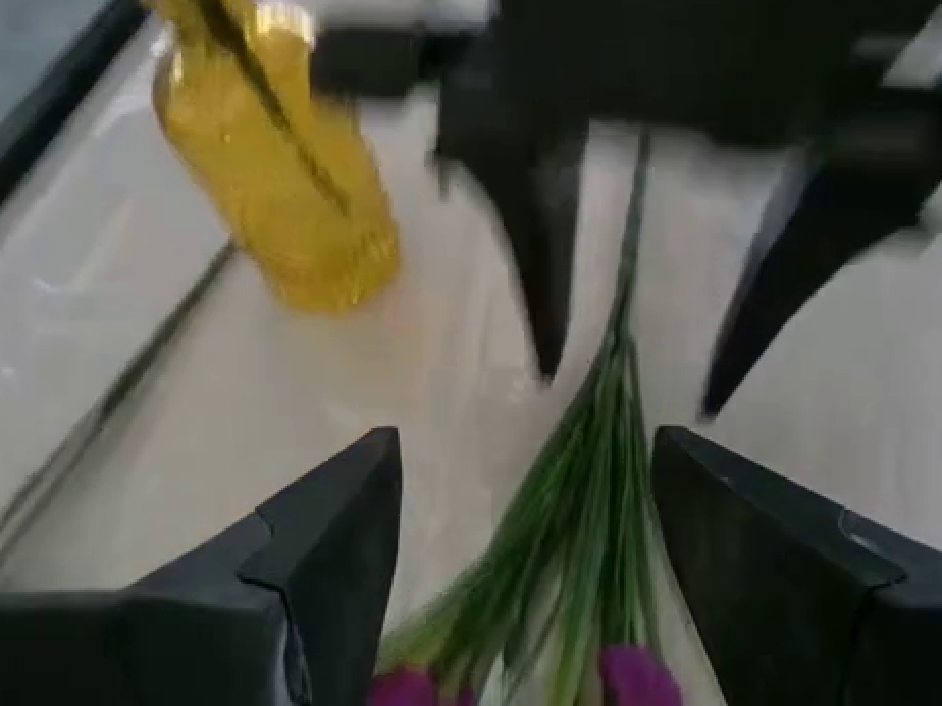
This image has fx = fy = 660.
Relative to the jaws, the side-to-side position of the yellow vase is 7.2 centimeters left.
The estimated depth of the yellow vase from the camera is 20.9 centimeters.
